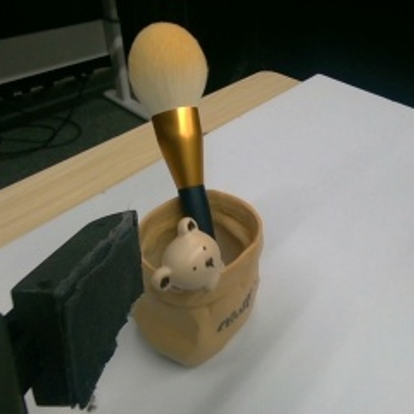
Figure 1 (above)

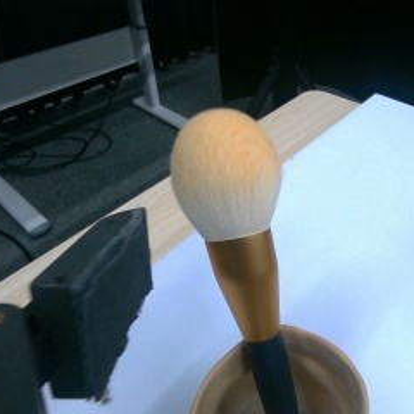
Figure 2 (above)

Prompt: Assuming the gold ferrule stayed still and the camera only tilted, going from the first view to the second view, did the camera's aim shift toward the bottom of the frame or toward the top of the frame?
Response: toward the top of the frame

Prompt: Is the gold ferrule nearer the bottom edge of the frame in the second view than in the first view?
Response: yes

